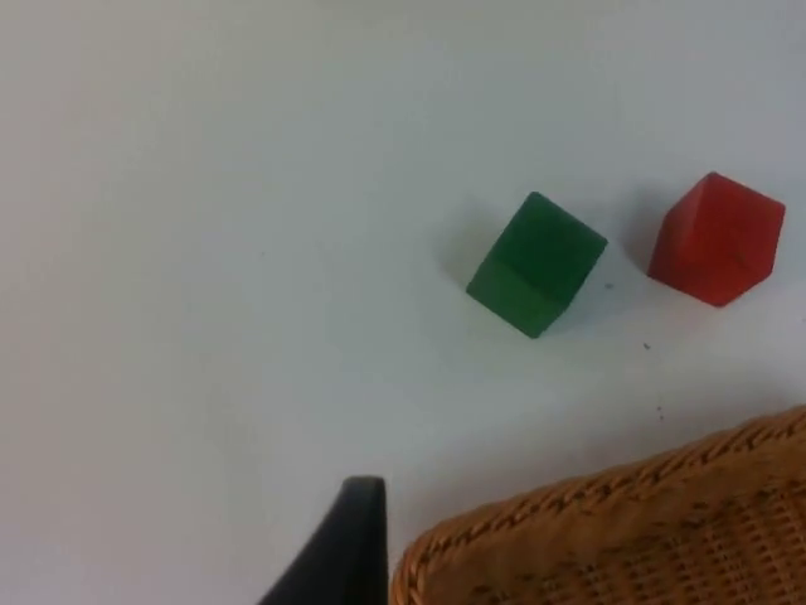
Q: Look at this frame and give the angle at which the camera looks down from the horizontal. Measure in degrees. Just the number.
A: 64
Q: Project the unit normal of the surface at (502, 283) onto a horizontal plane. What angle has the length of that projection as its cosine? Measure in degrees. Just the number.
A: 1
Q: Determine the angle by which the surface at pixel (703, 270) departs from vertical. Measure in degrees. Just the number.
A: 2
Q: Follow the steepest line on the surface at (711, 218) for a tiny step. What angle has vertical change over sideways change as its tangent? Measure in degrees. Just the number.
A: 5
